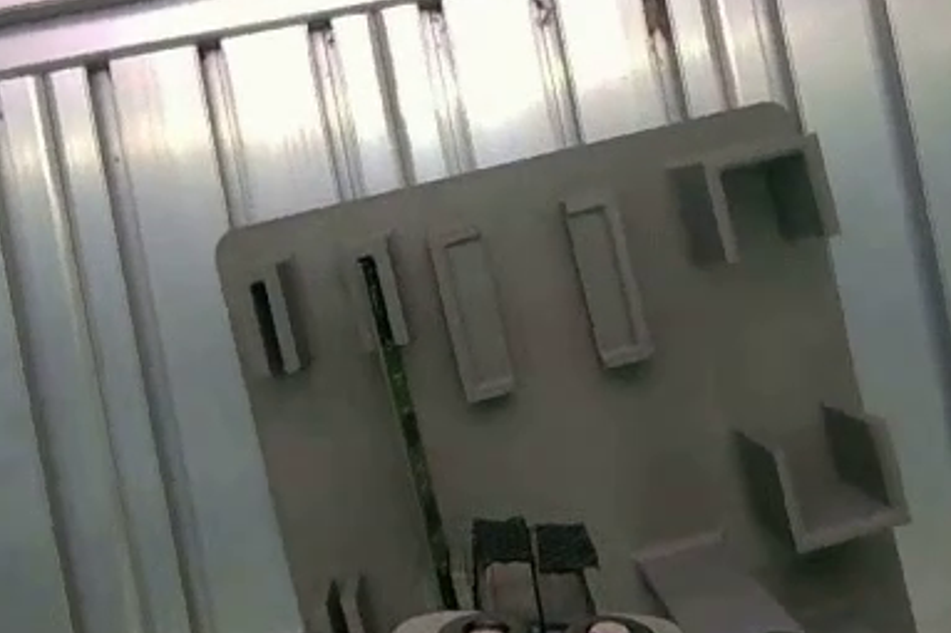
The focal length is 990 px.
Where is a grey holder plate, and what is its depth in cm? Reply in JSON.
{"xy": [619, 311], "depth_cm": 33.2}
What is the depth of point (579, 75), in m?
0.352
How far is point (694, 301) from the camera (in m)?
0.342
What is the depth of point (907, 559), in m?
0.349
